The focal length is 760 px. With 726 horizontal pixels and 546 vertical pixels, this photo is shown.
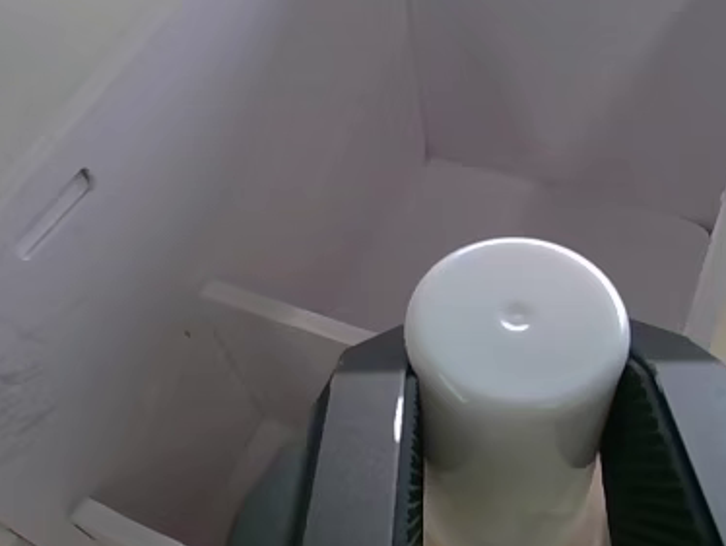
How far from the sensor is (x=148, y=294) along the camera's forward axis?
0.546 feet

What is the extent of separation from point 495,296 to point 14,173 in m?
0.091

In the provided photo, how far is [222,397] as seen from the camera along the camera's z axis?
0.639 feet

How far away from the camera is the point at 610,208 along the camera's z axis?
0.252 m

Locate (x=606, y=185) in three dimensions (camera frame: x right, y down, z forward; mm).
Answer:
(82, -30, 250)

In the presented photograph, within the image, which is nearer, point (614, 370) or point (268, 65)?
point (614, 370)

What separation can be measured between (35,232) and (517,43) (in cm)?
14.3

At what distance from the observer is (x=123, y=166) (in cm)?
15.5

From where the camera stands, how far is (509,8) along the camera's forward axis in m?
0.212

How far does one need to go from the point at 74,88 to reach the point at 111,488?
0.273 feet

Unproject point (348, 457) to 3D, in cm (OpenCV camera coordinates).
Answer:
(-0.1, 1.7, 6.9)

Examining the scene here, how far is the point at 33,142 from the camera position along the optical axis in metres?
0.139

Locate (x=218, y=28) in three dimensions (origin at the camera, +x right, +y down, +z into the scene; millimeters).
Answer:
(-31, -53, 168)

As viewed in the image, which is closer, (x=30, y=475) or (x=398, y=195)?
(x=30, y=475)

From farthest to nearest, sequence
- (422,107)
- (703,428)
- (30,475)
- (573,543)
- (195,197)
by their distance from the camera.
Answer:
(422,107)
(195,197)
(30,475)
(573,543)
(703,428)

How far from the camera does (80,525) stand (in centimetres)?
15.5

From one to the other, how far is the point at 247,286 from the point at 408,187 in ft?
0.291

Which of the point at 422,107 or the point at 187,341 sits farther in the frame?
the point at 422,107

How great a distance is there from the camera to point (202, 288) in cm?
18.1

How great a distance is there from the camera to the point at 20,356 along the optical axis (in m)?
0.142

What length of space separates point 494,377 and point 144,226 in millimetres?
105

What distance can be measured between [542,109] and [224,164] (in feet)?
0.353

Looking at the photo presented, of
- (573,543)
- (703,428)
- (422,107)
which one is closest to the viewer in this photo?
(703,428)
